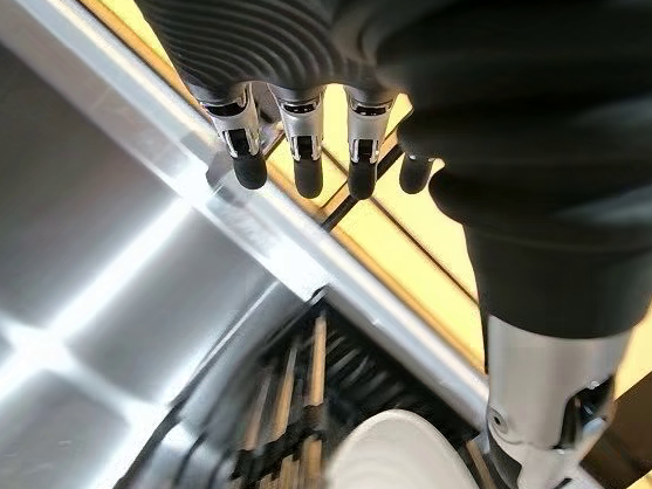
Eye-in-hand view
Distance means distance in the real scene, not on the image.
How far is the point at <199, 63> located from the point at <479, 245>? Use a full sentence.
distance from the point at <199, 63> to the point at <479, 245> is roughly 7.5 cm
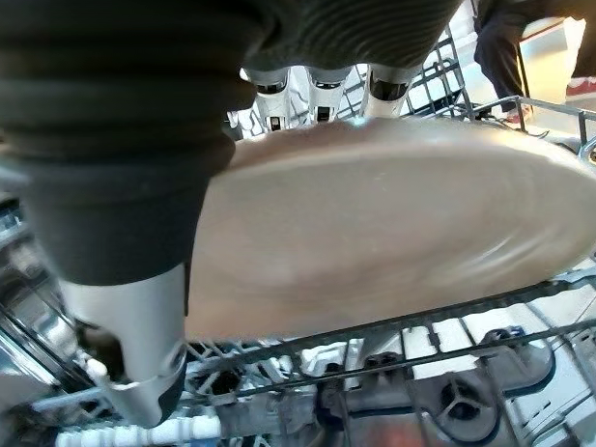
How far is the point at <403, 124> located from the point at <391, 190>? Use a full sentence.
distance from the point at <403, 124> to the point at <391, 190> is roughly 1.7 cm
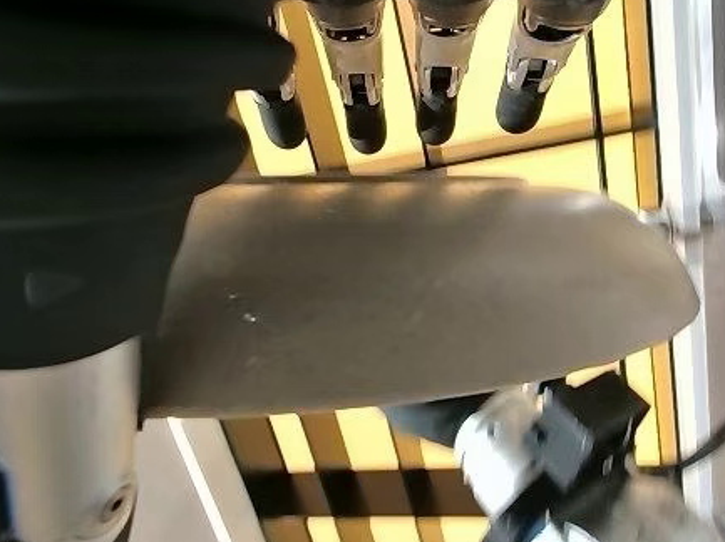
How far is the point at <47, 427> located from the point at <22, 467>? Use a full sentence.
distance from the point at <47, 427> to the point at <22, 467> is roughly 0.7 cm
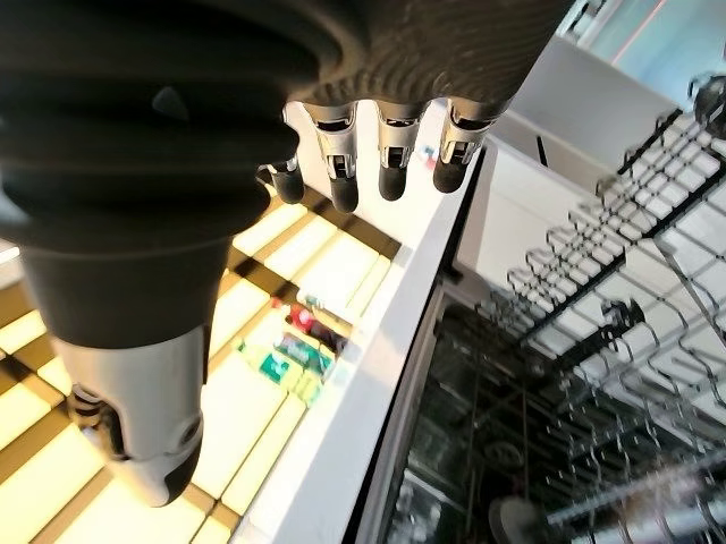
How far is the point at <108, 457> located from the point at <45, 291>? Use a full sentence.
distance from the point at <108, 457> to the point at <45, 291> is roughly 3.8 cm
